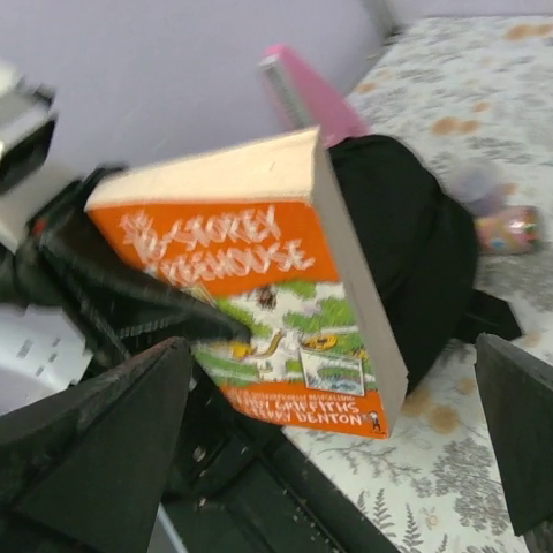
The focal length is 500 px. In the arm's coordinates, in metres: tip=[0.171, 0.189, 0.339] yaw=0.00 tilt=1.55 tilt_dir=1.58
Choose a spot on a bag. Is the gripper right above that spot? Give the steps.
Bag: pixel (413, 224)
Going straight down, the gripper lands at: (549, 544)
Error right in the image ~ -0.031 m
Error up in the image ~ 0.240 m
Image right, in the arm's axes = (cos(yaw), sin(yaw)) = (cos(0.00), sin(0.00)) = (1.000, 0.000)
Image up, in the arm's axes = (-sin(yaw), cos(yaw)) = (0.000, 1.000)
Move = error right * image right + error up * image up = -0.031 * (1.000, 0.000) + 0.240 * (0.000, 1.000) = (-0.031, 0.240) m
Goal = tip + move = (0.171, 0.189) + (-0.031, 0.240) = (0.140, 0.429) m
Distance to move = sqrt((-0.031)**2 + 0.240**2) = 0.242 m
Lined up (within 0.02 m)? 0.242 >= 0.02, so no
